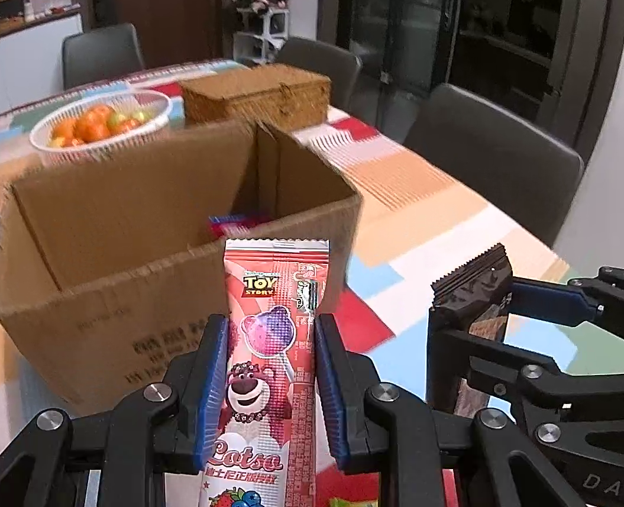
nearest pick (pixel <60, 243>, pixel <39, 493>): pixel <39, 493>
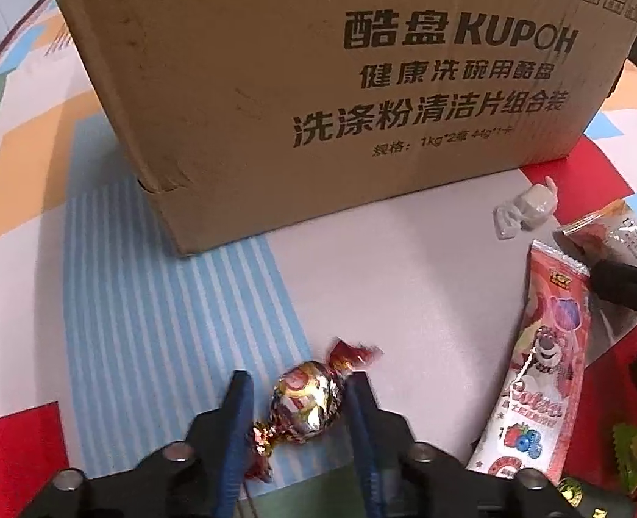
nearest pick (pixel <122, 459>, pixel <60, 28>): pixel <122, 459>
